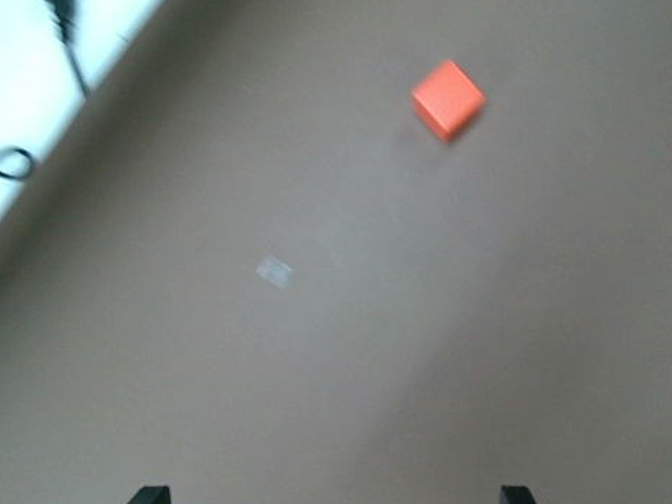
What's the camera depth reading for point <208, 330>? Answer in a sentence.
Point <208, 330> sits about 60.4 cm away.

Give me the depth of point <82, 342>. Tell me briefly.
About 62.2 cm.

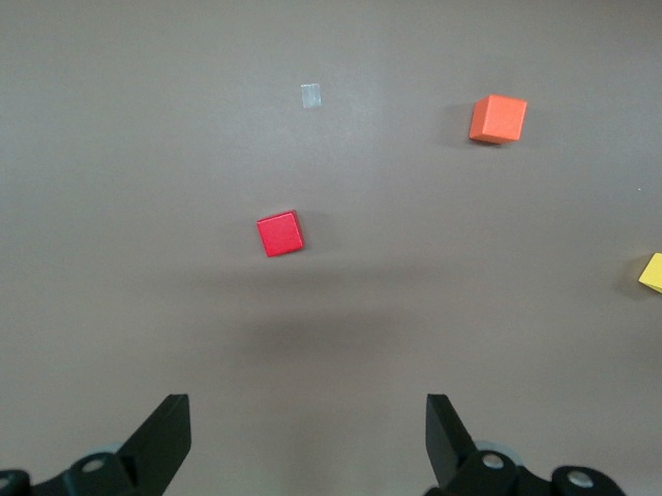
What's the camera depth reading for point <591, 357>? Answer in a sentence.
Point <591, 357> sits about 61.3 cm away.

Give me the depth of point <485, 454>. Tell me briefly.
About 10.8 cm.

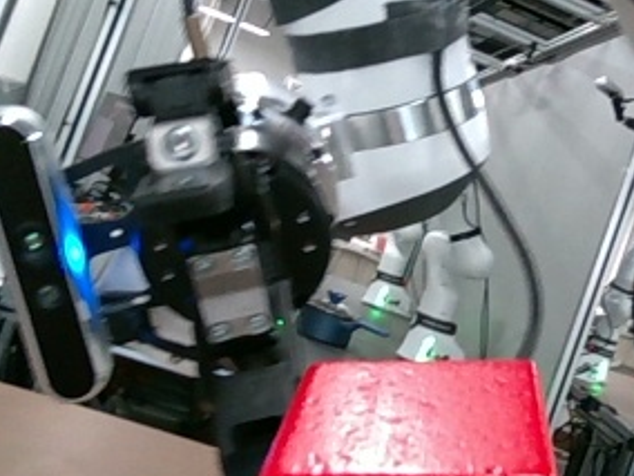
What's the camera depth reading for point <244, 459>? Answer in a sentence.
Point <244, 459> sits about 34.2 cm away.

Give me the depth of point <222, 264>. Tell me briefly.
About 33.5 cm.

